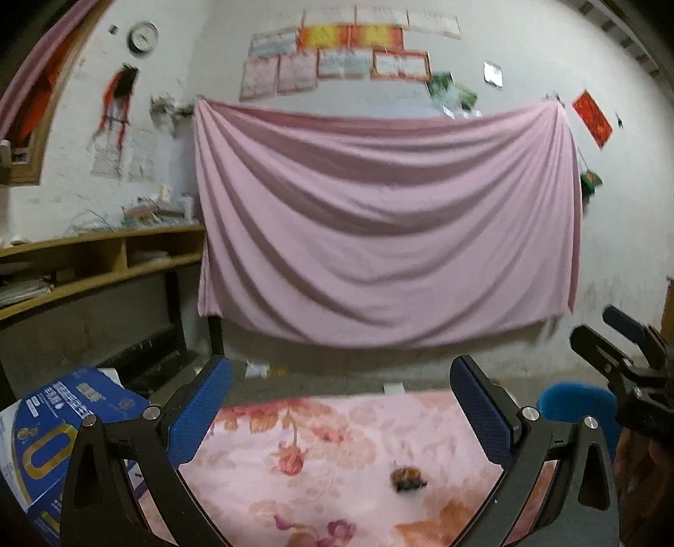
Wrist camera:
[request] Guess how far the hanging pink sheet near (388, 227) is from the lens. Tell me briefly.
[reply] About 39.4 inches.
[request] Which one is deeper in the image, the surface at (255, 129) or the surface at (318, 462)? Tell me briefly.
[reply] The surface at (255, 129), by depth.
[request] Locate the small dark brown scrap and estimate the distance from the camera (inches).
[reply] (407, 480), 7.3 inches
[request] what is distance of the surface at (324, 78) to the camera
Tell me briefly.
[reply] 36.9 inches.
